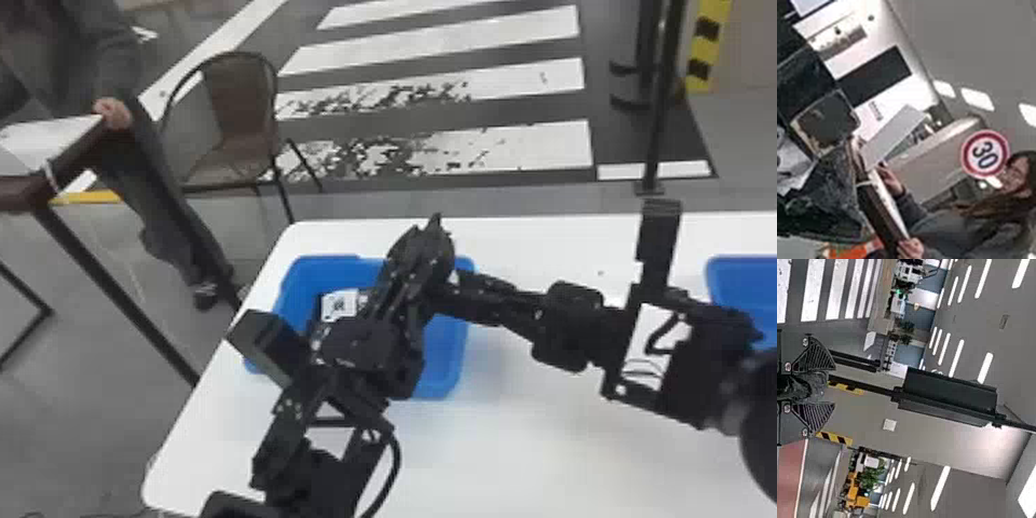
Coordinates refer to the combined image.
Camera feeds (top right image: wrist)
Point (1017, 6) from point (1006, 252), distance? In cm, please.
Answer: 272.0 cm
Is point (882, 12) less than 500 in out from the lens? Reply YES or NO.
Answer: YES
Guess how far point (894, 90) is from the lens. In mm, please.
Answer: 7364 mm
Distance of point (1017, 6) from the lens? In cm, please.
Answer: 364.9 cm
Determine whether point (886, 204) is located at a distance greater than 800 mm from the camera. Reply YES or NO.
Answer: YES
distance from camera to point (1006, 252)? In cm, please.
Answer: 146.3 cm
